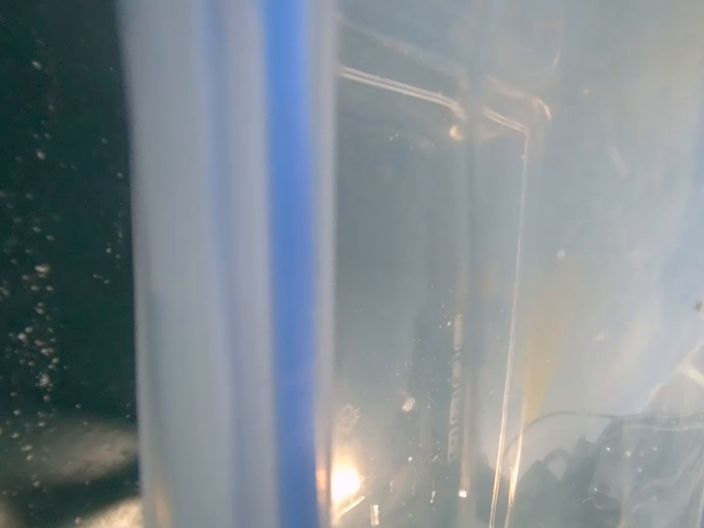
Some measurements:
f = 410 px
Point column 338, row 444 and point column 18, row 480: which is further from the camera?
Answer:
point column 338, row 444
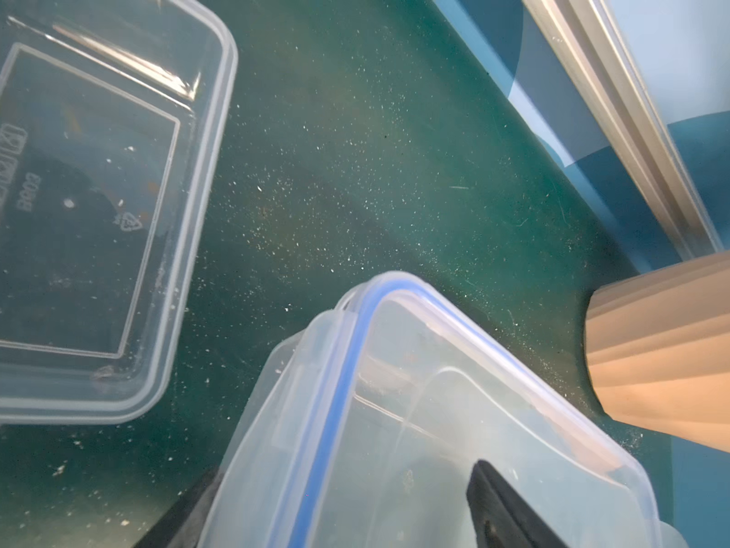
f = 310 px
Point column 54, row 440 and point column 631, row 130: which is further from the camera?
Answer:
point column 631, row 130
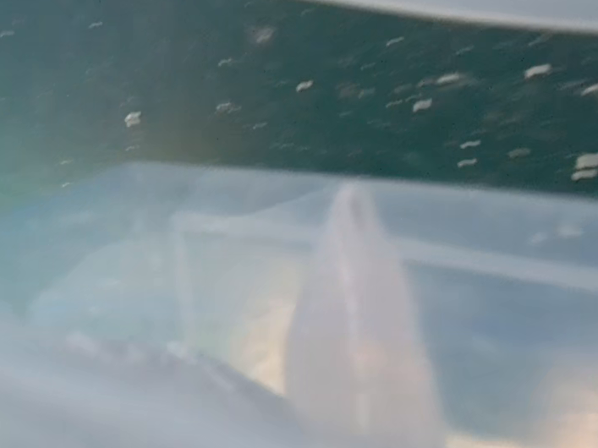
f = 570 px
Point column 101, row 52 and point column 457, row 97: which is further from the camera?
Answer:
point column 101, row 52
